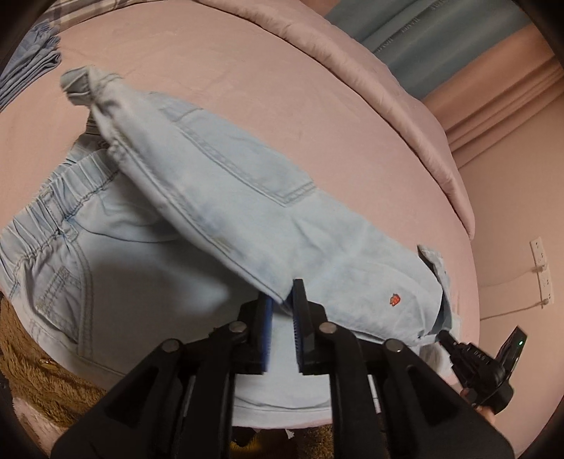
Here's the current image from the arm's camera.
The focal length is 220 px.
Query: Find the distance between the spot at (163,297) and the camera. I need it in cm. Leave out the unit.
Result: 10.9
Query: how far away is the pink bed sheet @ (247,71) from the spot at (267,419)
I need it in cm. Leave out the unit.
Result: 38.9
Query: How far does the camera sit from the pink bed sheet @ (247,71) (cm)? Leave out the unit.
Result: 24.6
